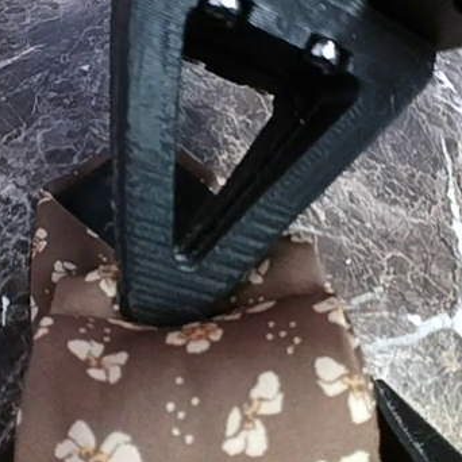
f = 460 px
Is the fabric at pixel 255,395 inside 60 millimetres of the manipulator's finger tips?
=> yes
